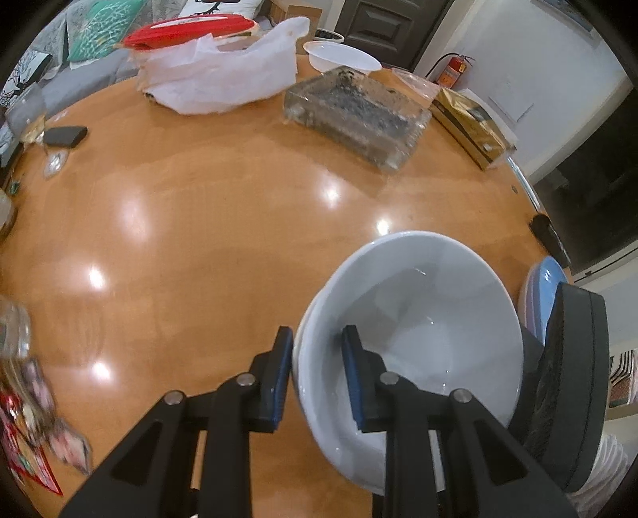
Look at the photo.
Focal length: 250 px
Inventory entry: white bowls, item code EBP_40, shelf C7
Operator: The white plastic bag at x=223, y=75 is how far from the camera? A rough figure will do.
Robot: I'd say 7 inches.
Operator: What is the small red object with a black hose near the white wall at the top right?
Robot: It looks like a fire extinguisher.
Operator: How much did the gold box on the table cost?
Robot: The photo can't tell us what the gold box cost.
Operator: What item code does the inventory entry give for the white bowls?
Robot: EBP_40
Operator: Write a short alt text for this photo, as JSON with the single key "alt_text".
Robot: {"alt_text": "A black gripper holding the rim of a white bowl over a glossy wooden table with a plastic bag and other items on it"}
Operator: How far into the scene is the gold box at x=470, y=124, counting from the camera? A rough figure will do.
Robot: The gold box at x=470, y=124 sits about 12 inches away.
